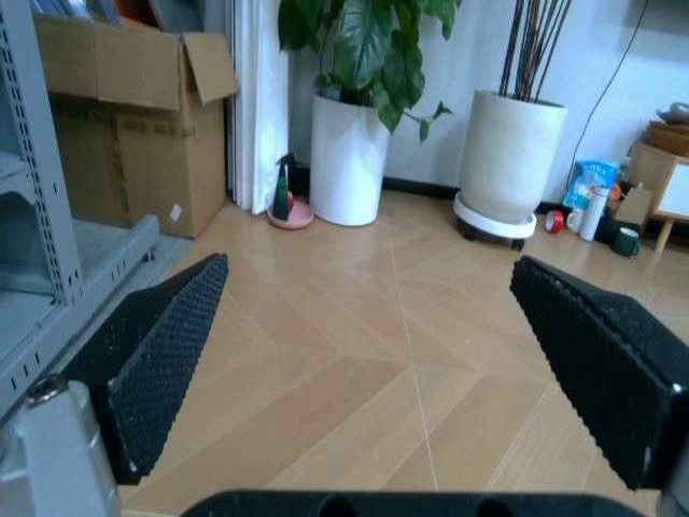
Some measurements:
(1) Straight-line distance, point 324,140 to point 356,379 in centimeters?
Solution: Somewhere around 86 centimetres.
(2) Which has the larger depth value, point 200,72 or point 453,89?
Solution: I think point 453,89.
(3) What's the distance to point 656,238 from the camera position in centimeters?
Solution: Approximately 204 centimetres.
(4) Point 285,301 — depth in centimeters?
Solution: Roughly 112 centimetres.
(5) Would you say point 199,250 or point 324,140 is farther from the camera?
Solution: Point 324,140 is deeper.
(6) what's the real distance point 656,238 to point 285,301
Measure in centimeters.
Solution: Around 224 centimetres, point to point.
